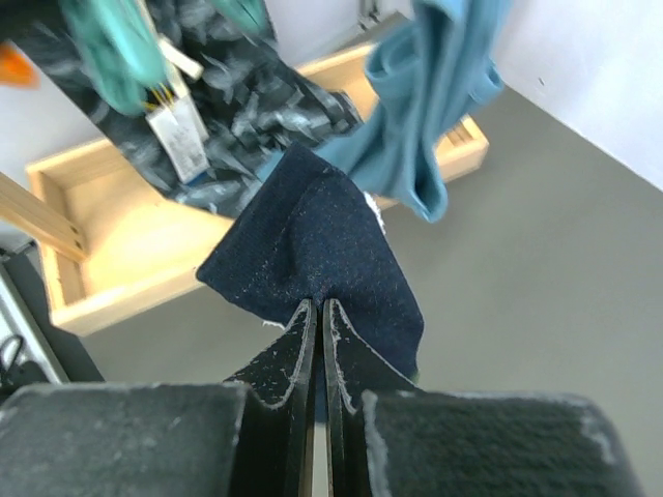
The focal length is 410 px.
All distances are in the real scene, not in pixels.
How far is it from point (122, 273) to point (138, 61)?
1.488ft

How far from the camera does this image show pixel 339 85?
63.4cm

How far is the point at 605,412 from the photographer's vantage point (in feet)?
1.439

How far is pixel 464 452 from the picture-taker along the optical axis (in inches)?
1.21

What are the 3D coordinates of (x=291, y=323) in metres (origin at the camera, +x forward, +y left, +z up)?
(0.115, 0.011, -0.020)

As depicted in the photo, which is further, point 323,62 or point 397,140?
point 323,62

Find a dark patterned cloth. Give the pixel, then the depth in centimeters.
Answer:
[207,72], 47.6 centimeters

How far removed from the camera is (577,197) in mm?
551

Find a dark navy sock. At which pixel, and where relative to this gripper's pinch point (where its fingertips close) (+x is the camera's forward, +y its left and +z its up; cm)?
[311, 243], offset (0.6, 0.4, 2.3)

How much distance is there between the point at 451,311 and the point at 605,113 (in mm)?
351

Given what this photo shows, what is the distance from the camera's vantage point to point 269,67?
53.7 centimetres

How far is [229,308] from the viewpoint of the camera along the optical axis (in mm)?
499

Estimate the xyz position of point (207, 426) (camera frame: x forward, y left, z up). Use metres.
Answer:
(0.032, 0.010, -0.014)

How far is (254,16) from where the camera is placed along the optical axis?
0.565 ft

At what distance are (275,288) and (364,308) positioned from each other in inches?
1.37

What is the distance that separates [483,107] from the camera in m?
0.619

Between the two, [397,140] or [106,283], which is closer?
[397,140]

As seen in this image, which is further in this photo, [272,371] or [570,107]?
[570,107]

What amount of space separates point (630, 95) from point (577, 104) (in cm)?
6.8
